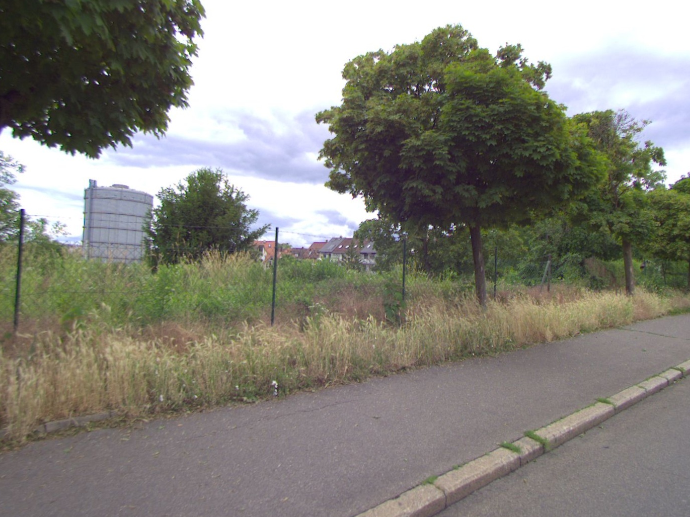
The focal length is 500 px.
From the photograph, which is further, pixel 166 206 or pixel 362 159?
pixel 166 206

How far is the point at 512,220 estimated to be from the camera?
32.6 ft

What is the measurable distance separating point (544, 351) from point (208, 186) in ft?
31.5

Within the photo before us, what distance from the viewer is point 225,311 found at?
6967 mm

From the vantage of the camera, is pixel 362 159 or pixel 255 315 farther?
pixel 362 159

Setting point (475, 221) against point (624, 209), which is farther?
point (624, 209)

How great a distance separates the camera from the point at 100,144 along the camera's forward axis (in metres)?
3.99

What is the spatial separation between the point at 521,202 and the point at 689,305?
12.2 metres

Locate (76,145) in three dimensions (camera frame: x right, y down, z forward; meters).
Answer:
(-1.98, -0.80, 3.64)

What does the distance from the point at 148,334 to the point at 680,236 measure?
18578 millimetres

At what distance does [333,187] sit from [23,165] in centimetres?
962

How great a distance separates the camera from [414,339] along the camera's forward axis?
6.61m

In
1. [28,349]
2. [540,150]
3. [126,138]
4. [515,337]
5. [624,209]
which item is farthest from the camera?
[624,209]

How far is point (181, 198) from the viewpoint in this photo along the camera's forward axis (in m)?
14.0

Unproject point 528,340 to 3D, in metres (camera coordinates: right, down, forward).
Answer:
(3.19, 1.37, 8.81)

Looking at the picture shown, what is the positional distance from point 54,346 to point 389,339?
4.06 metres

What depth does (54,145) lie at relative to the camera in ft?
12.5

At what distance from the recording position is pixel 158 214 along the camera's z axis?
44.7 feet

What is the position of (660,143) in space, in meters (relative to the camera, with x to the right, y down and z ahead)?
(8.92, -3.13, 14.44)

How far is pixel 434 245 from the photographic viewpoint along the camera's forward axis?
2372 cm

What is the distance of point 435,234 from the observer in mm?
23560

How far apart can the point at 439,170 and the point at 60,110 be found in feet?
16.9

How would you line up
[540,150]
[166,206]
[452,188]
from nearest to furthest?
[540,150] → [452,188] → [166,206]
